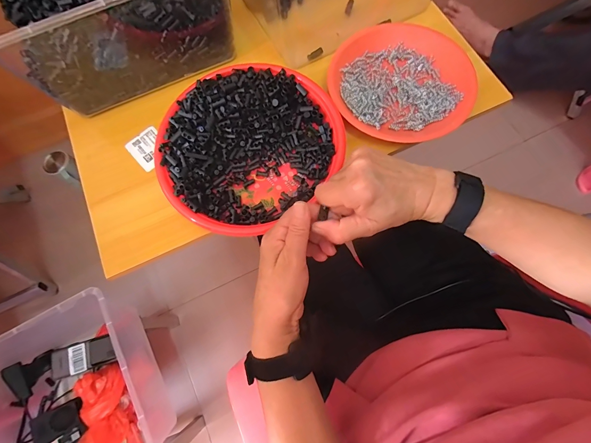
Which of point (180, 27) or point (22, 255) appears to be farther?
point (22, 255)

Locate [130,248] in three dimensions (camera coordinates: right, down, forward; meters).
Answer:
(-0.219, 0.036, 0.401)

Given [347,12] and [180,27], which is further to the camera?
[347,12]

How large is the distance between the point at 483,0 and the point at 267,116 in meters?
1.359

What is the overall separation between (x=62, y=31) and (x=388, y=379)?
560 mm

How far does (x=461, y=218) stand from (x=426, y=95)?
0.222m

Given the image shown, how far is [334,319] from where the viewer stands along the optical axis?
0.530 m

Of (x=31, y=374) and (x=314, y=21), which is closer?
(x=314, y=21)

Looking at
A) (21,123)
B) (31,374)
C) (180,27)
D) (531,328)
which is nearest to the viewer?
(531,328)

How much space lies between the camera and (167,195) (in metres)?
0.375

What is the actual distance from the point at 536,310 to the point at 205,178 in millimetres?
475

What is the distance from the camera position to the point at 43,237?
0.974 metres

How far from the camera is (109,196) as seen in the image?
427 mm

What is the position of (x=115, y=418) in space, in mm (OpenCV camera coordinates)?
(-326, 356, 546)

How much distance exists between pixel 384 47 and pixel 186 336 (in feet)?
2.725

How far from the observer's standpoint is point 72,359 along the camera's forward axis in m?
0.574

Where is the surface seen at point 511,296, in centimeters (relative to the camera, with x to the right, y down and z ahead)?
(30.3, 10.5, 42.2)

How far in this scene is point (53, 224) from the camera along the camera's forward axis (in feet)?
3.343

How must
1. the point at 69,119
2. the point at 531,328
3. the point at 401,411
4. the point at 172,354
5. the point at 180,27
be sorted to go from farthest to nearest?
1. the point at 172,354
2. the point at 69,119
3. the point at 180,27
4. the point at 531,328
5. the point at 401,411

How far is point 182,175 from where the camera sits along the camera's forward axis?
376mm

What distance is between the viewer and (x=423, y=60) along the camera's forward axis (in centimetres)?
44.0

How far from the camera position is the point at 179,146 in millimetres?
390

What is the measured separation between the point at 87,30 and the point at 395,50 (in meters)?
0.406
